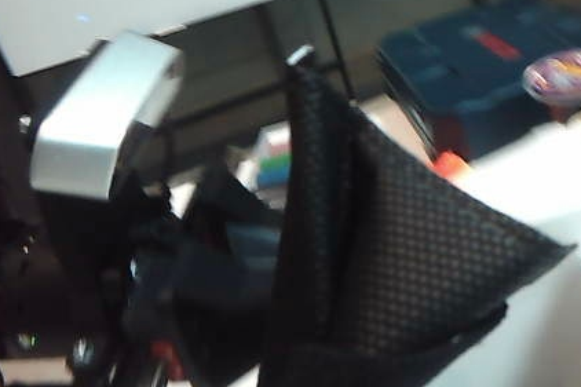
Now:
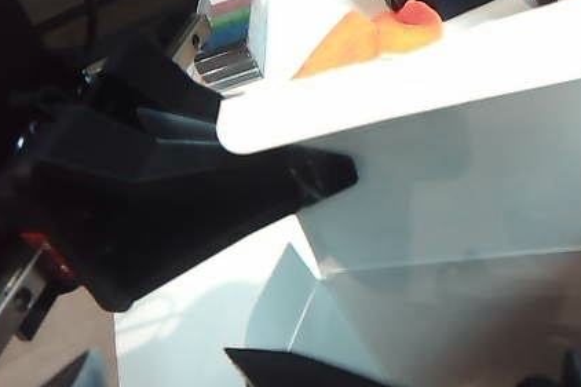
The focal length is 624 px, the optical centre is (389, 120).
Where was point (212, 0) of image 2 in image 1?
[271, 140]
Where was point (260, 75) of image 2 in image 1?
hidden
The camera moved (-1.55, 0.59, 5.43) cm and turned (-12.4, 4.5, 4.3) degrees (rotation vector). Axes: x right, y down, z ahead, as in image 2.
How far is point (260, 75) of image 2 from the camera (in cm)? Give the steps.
Same point in image 1: hidden, so can't triangulate
Depth by eye ≈ 68.3 cm
